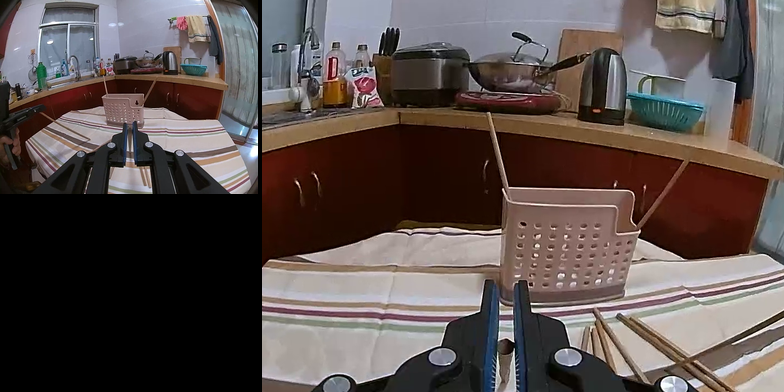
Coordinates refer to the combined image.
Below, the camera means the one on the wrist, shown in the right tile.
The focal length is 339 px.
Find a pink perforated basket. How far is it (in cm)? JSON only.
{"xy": [566, 254], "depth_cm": 41.4}
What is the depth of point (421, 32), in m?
1.497
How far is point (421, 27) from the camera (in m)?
1.489
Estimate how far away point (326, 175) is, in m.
0.780
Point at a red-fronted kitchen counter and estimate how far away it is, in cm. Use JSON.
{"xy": [616, 131], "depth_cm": 80.9}
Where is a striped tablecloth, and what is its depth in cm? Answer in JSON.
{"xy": [331, 326], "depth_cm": 35.6}
